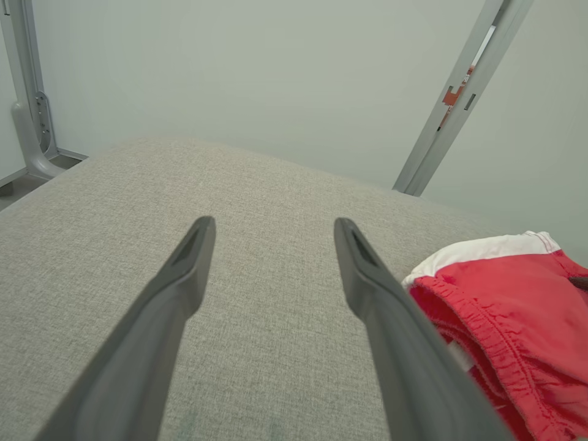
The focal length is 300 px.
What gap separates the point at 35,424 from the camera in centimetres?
13.8

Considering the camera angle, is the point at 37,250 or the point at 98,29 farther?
the point at 98,29

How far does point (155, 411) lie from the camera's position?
59mm

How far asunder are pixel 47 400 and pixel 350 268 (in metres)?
0.181

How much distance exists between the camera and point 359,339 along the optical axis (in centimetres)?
22.5

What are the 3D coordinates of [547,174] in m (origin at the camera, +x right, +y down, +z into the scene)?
(0.585, -0.106, 0.724)

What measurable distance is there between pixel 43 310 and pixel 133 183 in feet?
0.548

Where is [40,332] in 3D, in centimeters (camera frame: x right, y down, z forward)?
(-15.8, 7.1, 16.9)

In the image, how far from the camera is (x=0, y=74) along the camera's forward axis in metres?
0.557

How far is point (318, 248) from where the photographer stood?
11.44 inches

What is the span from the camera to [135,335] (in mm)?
59

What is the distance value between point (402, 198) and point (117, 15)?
28.57 inches

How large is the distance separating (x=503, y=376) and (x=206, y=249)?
0.197 meters

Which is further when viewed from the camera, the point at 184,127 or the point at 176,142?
the point at 184,127

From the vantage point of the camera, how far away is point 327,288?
0.831 feet

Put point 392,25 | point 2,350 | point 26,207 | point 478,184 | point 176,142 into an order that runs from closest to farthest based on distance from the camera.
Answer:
point 2,350 → point 26,207 → point 176,142 → point 392,25 → point 478,184

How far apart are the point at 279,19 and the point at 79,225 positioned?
0.574 m

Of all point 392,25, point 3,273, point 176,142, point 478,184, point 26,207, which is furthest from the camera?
point 478,184

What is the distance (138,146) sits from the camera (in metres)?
0.398

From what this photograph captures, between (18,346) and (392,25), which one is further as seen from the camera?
(392,25)

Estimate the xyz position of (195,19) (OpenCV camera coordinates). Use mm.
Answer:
(-212, -439, 609)

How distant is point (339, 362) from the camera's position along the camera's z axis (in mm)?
208

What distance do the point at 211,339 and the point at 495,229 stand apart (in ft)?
1.348
